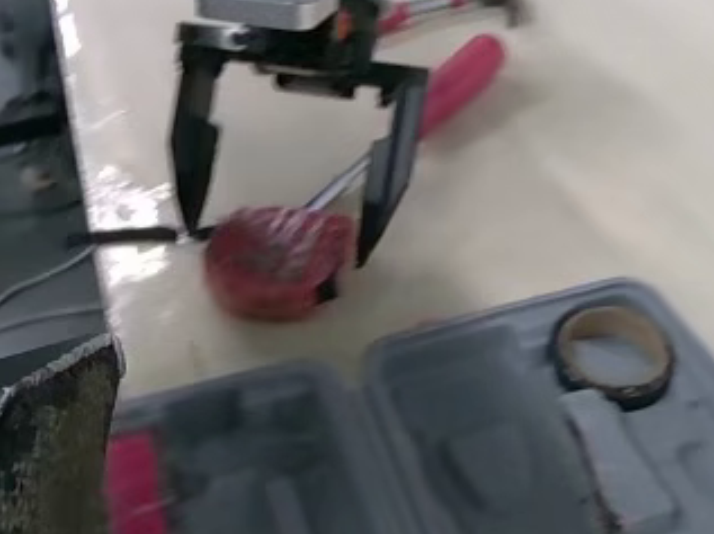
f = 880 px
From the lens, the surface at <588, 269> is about 37.4 cm away.
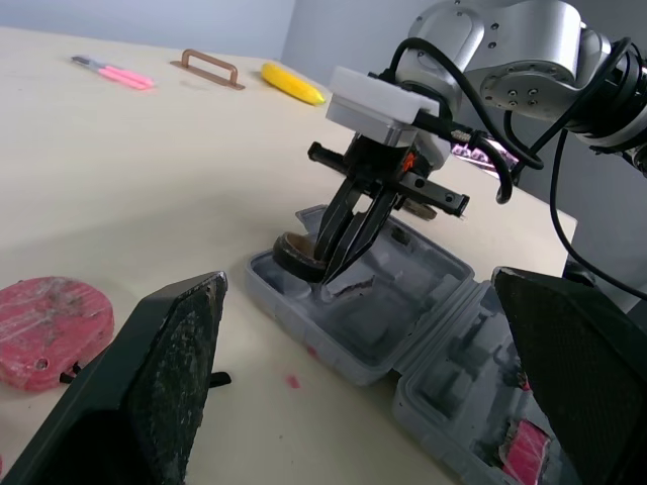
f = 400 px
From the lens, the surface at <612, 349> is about 6.3 cm away.
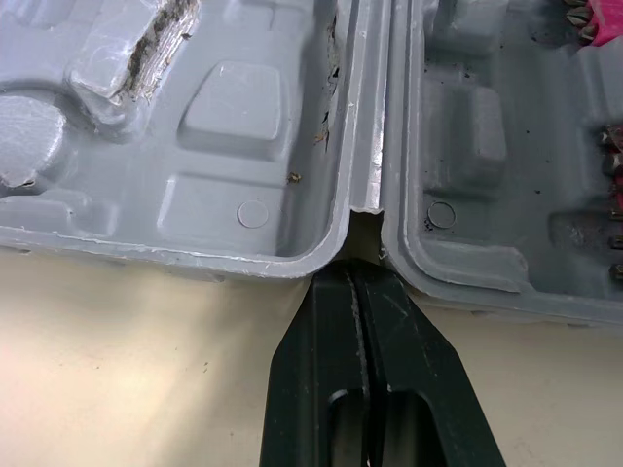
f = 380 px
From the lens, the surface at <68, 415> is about 8.9 cm away.
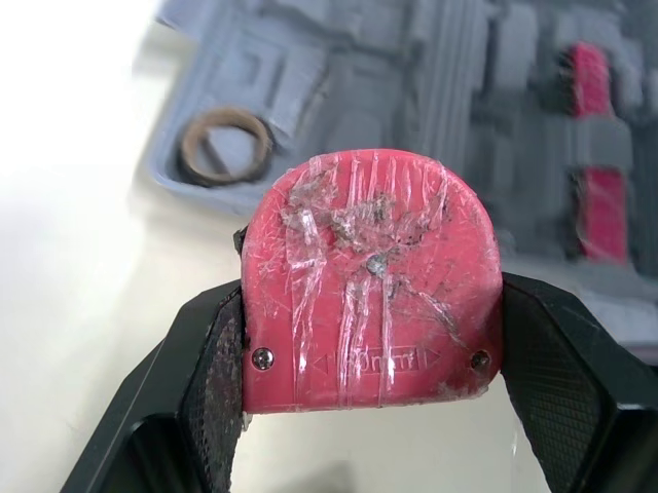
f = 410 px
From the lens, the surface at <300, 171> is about 9.4 cm away.
